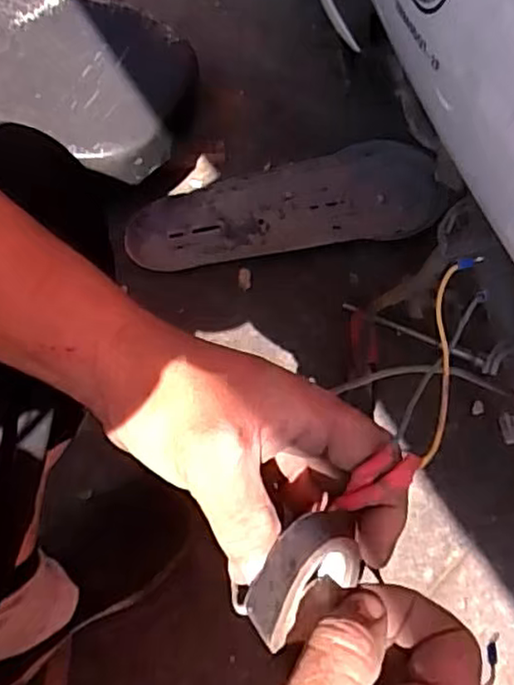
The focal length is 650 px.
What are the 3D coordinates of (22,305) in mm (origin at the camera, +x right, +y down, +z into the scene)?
(-108, -18, 303)

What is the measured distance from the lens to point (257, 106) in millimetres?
1017

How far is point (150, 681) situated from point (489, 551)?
1.217 feet

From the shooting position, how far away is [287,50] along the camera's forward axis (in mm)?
1048

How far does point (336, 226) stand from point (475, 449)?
34.3 centimetres

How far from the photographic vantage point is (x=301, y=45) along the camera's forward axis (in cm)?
104.2

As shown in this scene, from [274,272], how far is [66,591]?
17.50 inches

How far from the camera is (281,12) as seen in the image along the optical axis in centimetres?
117.1

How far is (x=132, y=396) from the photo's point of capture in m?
0.281

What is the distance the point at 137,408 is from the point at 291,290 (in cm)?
60.2

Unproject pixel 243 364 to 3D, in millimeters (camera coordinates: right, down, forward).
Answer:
(-5, 9, 289)

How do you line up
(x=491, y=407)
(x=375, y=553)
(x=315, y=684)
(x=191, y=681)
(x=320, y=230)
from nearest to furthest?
(x=315, y=684), (x=375, y=553), (x=191, y=681), (x=491, y=407), (x=320, y=230)

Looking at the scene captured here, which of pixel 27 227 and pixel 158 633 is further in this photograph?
pixel 158 633

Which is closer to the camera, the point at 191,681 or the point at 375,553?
the point at 375,553

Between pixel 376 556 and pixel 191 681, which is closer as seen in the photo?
pixel 376 556

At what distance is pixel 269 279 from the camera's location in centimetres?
86.7

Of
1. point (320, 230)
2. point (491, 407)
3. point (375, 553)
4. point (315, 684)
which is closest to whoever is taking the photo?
point (315, 684)

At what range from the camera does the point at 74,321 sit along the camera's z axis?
0.967ft

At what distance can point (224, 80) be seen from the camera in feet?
3.420

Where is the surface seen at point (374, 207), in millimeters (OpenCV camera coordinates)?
(168, -193, 901)

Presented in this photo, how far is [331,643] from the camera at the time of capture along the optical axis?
0.795 ft

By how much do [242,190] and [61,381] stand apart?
2.137ft

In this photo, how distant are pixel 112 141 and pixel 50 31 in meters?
0.206
